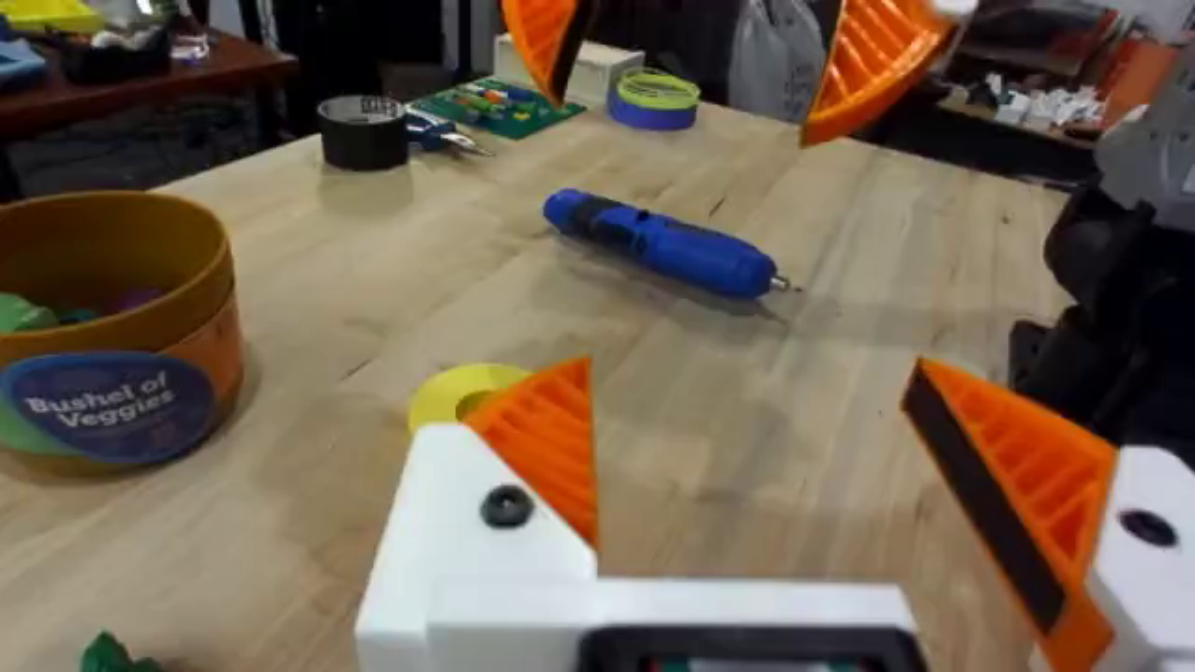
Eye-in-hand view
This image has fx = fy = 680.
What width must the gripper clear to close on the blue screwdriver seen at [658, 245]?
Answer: ~4.5 centimeters
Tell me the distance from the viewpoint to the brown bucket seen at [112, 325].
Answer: ~29.2 centimeters
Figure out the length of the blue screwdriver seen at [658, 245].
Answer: ~21.8 centimeters
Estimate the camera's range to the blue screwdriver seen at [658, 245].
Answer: ~54.6 centimeters
